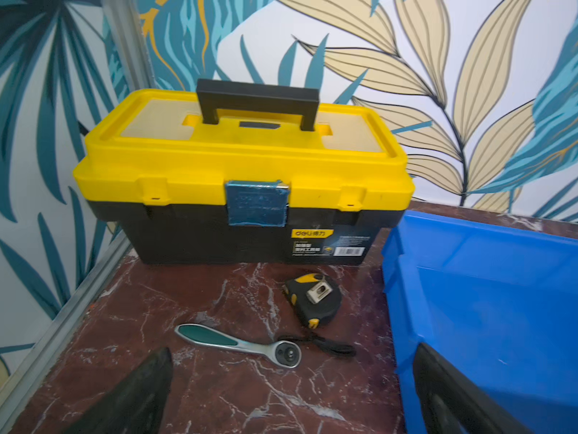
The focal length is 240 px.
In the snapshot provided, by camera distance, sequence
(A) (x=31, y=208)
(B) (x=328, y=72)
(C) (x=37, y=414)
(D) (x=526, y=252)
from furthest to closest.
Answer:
(B) (x=328, y=72)
(D) (x=526, y=252)
(A) (x=31, y=208)
(C) (x=37, y=414)

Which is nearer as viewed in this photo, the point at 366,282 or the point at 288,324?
the point at 288,324

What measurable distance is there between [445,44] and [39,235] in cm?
61.8

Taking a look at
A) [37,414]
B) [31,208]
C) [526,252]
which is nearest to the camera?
[37,414]

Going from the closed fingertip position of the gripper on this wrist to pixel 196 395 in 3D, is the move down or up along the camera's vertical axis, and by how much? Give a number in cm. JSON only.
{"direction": "down", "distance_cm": 12.4}

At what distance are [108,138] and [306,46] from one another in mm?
314

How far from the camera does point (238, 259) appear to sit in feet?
1.179

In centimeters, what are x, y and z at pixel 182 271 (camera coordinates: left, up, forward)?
(15.4, -7.3, 35.4)

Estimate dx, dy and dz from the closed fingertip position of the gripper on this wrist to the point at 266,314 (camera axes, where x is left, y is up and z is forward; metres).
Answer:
(0.031, -0.069, 0.227)

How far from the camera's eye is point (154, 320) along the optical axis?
304 millimetres

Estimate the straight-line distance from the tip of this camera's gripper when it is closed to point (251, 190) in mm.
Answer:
179

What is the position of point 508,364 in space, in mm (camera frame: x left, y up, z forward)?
(-268, -168, 292)

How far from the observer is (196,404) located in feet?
0.827

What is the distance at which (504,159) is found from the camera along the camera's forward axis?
1.559 ft

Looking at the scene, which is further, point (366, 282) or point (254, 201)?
point (366, 282)

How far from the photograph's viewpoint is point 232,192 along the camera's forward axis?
251 millimetres

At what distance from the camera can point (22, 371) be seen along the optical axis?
0.977ft

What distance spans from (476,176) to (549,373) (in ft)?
1.126

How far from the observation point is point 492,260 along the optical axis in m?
0.351

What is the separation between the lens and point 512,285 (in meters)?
0.374

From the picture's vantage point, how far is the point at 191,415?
24.5cm

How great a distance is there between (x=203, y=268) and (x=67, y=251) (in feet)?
0.618

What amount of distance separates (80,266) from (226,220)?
0.885ft

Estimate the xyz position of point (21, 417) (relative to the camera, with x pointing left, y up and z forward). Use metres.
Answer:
(0.253, -0.176, 0.233)

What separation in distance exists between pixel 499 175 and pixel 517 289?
0.786 ft

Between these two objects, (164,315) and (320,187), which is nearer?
(320,187)

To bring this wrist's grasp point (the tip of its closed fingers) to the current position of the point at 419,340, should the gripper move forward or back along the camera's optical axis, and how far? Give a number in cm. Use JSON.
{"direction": "forward", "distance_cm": 12.5}
